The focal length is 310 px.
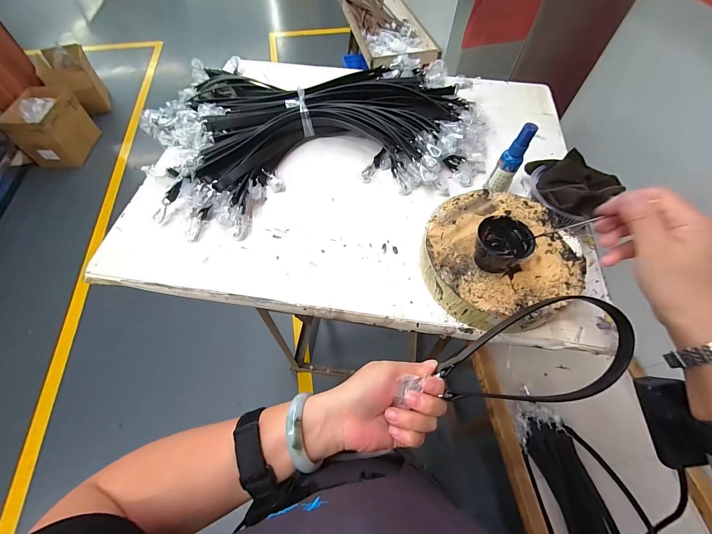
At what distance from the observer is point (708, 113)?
598mm

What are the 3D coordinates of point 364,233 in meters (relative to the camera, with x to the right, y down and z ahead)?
(0.013, -0.053, 0.476)

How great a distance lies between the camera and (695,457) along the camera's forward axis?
0.814ft

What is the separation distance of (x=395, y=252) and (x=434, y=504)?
31.0cm

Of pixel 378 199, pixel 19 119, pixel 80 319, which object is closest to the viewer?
pixel 378 199

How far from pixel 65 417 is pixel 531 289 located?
173.5cm

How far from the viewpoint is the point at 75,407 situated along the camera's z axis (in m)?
1.267

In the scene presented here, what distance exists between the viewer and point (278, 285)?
1.426 ft

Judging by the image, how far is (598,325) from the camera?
397mm

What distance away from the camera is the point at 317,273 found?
1.456 ft

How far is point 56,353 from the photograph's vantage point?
1319 mm

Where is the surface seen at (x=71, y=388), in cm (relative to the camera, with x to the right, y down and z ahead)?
(-118.8, 50.5, 127.9)

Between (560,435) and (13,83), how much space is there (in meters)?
2.837

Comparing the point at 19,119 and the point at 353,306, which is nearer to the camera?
the point at 353,306

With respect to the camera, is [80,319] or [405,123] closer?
[405,123]

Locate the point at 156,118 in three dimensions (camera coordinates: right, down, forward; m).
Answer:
(-0.384, -0.286, 0.588)

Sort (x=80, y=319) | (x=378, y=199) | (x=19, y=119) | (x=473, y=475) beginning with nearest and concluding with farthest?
(x=378, y=199) → (x=473, y=475) → (x=80, y=319) → (x=19, y=119)

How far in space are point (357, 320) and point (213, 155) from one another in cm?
36.2

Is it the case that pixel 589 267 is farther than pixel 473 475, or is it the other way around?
pixel 473 475

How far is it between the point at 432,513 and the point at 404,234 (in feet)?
1.131

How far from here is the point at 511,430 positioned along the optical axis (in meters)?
0.698

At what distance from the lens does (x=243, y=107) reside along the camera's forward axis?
22.51 inches

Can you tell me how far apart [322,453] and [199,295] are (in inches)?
11.06
